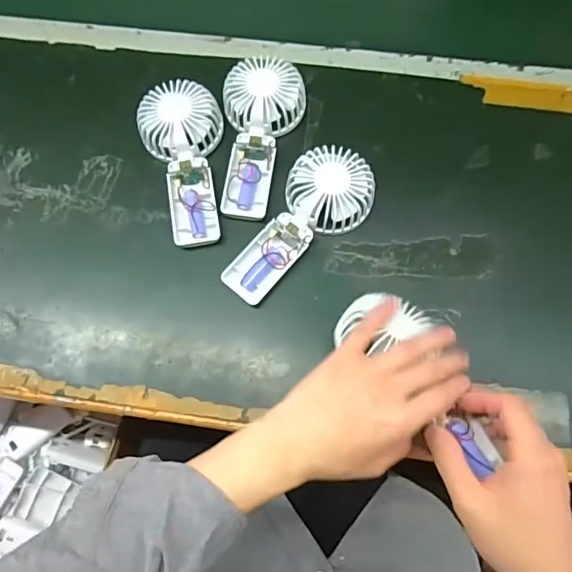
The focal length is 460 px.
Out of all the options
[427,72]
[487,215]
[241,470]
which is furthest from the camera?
[427,72]

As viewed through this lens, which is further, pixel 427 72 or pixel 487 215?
pixel 427 72

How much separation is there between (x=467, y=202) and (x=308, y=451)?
306 mm

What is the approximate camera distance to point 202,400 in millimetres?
421

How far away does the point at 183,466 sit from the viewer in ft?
1.023

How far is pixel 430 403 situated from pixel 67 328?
34.0 centimetres

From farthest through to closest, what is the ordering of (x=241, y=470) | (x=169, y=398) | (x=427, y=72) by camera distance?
1. (x=427, y=72)
2. (x=169, y=398)
3. (x=241, y=470)

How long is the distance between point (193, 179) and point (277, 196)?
0.292 ft

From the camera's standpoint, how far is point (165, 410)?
422mm

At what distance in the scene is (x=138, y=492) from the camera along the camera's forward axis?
29.4cm

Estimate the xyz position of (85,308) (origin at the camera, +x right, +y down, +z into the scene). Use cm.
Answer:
(-19.8, 2.2, 45.4)

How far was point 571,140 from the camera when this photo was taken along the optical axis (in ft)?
1.602

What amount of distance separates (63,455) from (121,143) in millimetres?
444

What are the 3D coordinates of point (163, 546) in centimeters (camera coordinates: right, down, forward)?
(-7.5, 15.9, 28.1)

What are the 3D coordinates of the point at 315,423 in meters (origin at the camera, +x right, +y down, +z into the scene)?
(0.021, 0.097, 0.324)

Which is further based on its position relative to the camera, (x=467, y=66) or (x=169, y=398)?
(x=467, y=66)

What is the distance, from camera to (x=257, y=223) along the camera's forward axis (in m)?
0.463

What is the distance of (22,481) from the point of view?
2.064 feet

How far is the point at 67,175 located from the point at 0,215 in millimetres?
81

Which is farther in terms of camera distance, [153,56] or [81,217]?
[153,56]

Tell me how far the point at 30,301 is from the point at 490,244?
46.2 centimetres

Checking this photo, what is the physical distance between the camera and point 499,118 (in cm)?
49.5

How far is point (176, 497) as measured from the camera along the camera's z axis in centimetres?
29.5
